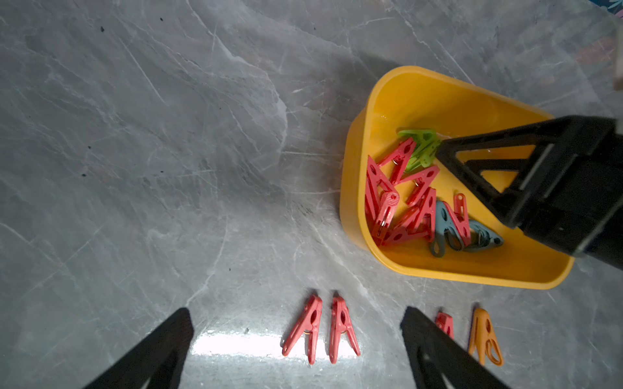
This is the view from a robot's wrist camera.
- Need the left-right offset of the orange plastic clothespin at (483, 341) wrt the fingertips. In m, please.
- right: 0.207 meters
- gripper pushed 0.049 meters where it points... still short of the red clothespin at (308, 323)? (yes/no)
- yes
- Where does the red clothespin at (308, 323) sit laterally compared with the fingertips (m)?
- right: 0.006 meters
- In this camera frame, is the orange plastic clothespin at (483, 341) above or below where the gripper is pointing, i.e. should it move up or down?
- down
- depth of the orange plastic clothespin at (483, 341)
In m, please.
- roughly 0.246 meters
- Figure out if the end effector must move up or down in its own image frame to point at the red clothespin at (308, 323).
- down
